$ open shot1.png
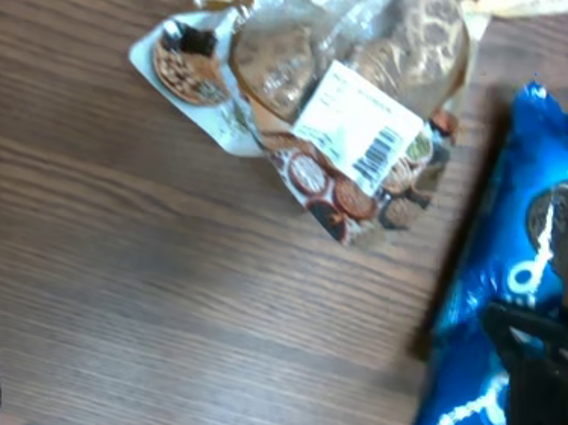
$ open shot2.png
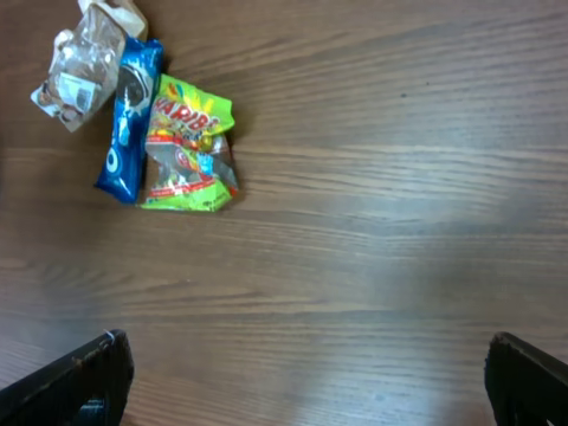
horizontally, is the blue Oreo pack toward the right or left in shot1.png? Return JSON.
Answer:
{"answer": "right"}
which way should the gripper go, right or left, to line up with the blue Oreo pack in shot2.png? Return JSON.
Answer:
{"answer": "left"}
